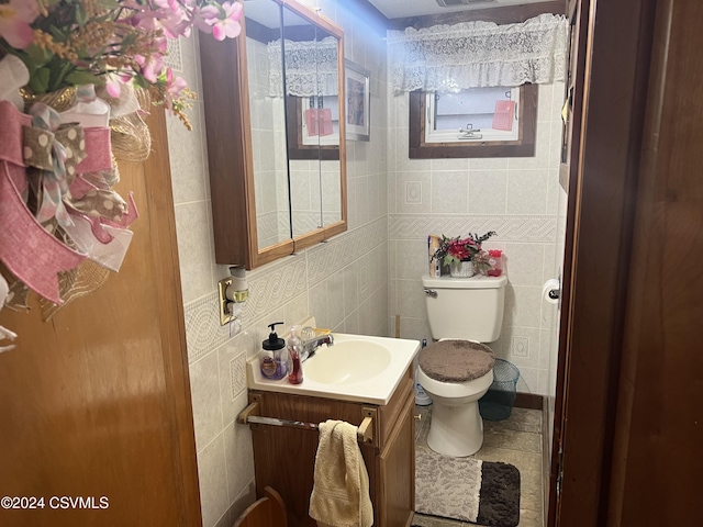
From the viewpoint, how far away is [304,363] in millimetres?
1898

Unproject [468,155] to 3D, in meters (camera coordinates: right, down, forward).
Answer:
(0.66, -0.61, 3.07)

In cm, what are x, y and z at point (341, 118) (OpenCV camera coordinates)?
(-4, -59, 220)

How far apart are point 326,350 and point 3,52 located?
1619mm

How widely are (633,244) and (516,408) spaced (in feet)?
9.18

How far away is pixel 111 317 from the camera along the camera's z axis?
1.06 metres

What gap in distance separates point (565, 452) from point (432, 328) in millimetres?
2356

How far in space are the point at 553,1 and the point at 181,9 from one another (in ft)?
8.82

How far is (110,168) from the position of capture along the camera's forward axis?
2.11 ft

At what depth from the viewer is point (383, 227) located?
3.21m

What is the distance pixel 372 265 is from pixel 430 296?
384 millimetres

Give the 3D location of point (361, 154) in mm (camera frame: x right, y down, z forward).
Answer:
(52, -547, 2715)

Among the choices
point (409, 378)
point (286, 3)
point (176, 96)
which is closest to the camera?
point (176, 96)

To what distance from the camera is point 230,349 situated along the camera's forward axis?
5.26 ft

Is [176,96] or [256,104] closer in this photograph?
[176,96]

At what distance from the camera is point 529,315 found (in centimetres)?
316

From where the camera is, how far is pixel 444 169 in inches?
123

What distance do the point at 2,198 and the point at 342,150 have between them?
5.82 feet

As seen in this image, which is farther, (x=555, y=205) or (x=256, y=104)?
(x=555, y=205)

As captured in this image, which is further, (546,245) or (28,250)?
(546,245)

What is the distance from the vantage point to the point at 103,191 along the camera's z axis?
2.10 feet

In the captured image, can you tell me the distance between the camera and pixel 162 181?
1212 mm

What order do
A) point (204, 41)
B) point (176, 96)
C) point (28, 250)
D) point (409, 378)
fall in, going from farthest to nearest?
1. point (409, 378)
2. point (204, 41)
3. point (176, 96)
4. point (28, 250)
